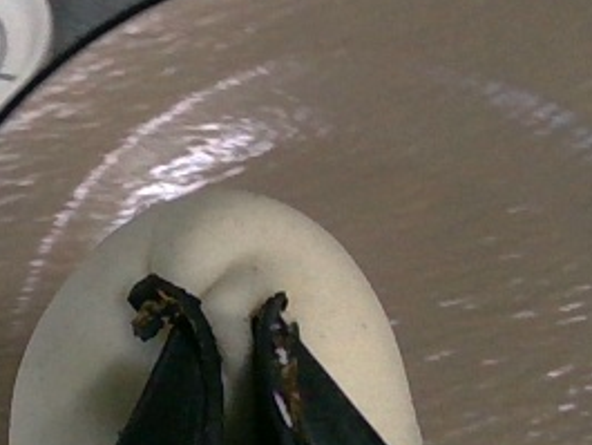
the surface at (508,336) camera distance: 0.220 m.
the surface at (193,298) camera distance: 0.099 m.
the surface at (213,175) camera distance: 0.240 m.
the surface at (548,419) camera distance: 0.211 m.
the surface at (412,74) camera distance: 0.242 m.
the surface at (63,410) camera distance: 0.106 m.
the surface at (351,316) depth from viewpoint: 0.109 m.
